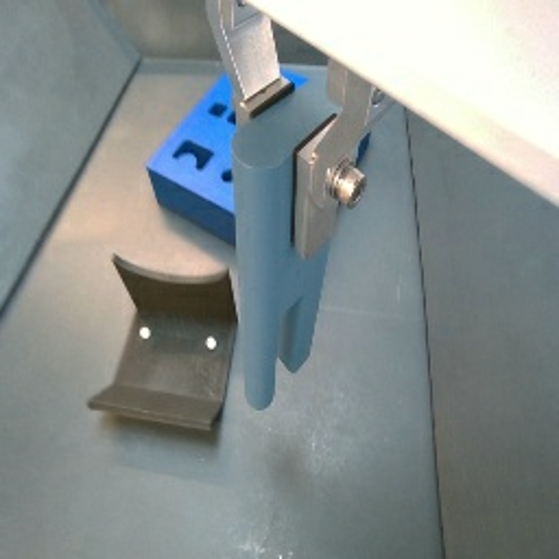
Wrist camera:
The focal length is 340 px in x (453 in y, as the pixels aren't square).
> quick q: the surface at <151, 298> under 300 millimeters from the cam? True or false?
False
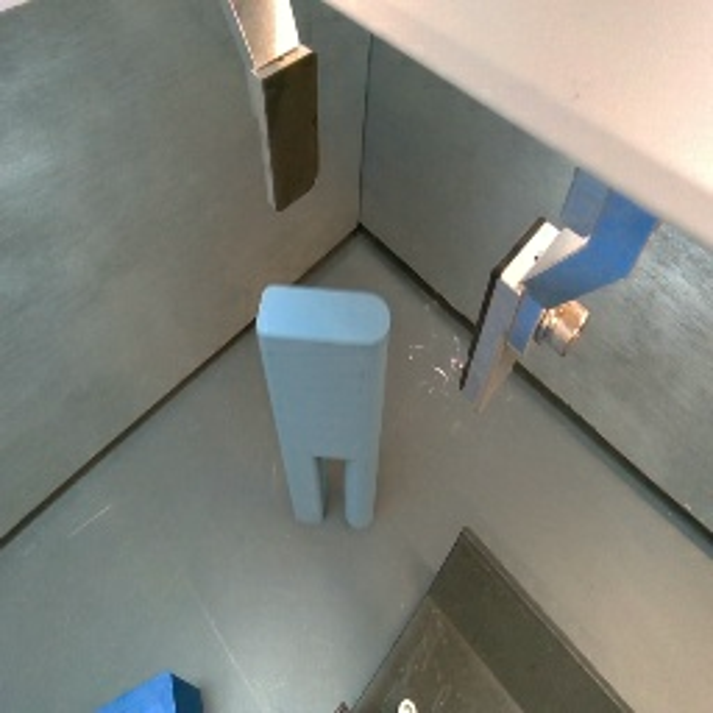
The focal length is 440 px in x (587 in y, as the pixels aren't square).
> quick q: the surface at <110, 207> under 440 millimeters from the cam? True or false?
True
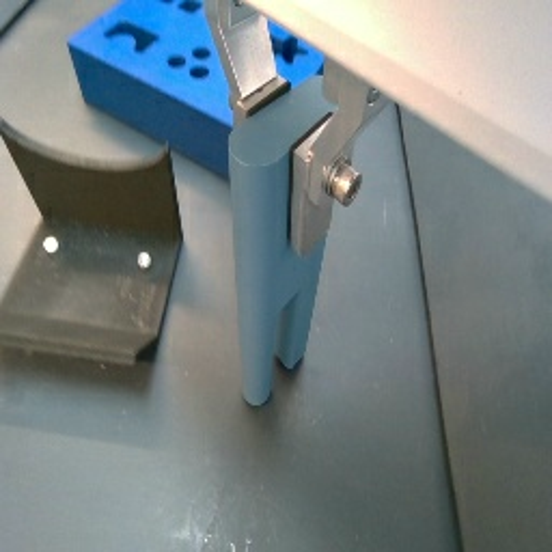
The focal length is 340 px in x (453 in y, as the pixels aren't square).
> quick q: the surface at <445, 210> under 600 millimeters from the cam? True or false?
True
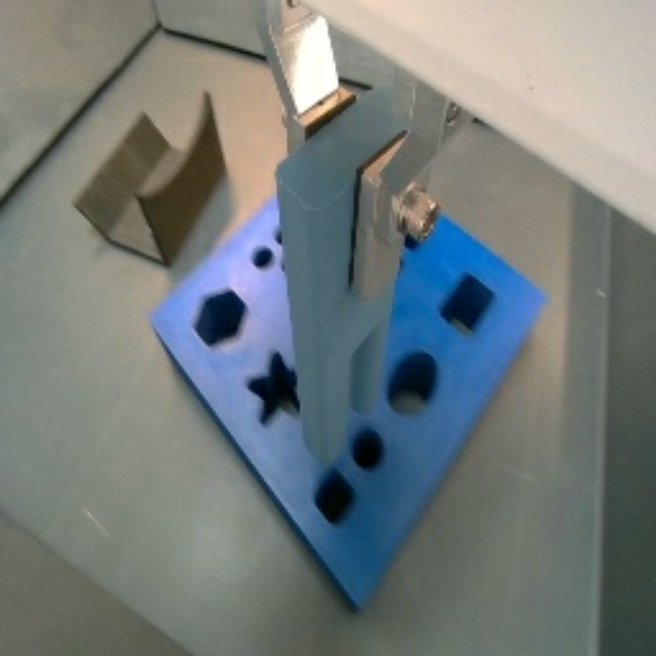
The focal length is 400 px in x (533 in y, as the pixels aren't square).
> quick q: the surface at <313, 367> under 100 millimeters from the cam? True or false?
False
